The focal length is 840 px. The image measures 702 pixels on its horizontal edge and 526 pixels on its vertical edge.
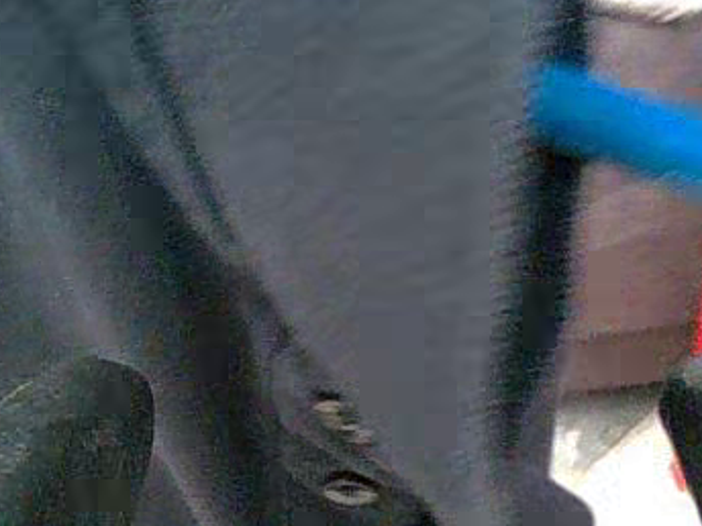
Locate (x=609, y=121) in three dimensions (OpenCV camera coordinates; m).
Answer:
(0.025, -0.014, 0.082)

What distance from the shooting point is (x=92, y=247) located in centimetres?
11.4

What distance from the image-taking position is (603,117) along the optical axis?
0.08 meters

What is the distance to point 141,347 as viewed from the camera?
0.12 metres

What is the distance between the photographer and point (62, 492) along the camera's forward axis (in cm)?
7.3

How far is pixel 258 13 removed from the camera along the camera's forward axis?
7.6 centimetres

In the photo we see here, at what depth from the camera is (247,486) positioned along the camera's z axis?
0.469ft

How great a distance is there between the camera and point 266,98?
8.0cm

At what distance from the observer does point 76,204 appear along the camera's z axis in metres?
0.11

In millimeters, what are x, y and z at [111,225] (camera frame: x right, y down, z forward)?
(-32, -5, 111)

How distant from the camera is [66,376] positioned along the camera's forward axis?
3.49 inches
